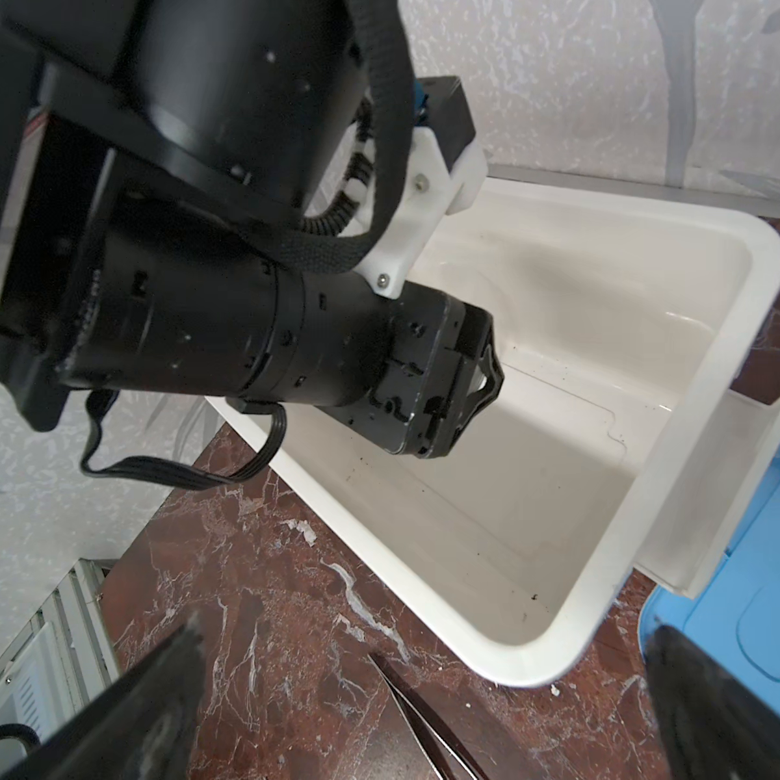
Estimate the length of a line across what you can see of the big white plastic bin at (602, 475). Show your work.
Actual size ≈ 24.6 cm
Edges: (407, 604), (732, 212)
Apparent size = √((732 − 407)² + (604 − 212)²) = 509 px
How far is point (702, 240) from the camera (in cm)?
24.8
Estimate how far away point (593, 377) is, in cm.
39.3
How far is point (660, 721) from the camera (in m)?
0.088
